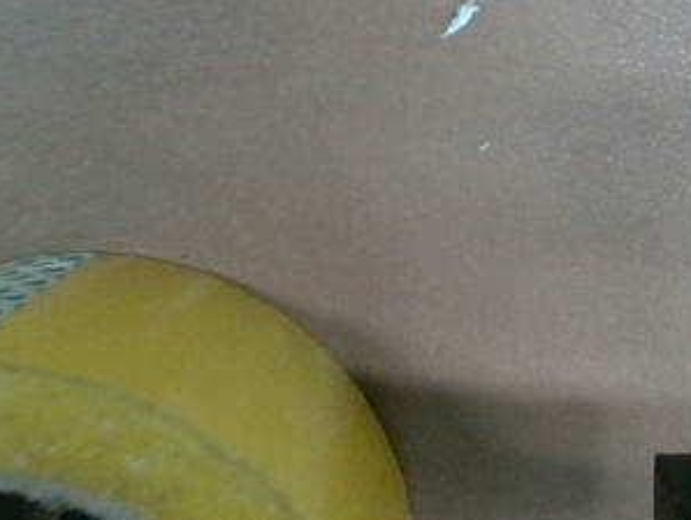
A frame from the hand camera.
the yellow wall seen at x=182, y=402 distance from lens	12.0 cm
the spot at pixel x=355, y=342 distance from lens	15.7 cm
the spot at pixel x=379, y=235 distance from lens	15.1 cm
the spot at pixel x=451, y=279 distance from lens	15.1 cm
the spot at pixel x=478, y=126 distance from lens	14.4 cm
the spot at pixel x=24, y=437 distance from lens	11.7 cm
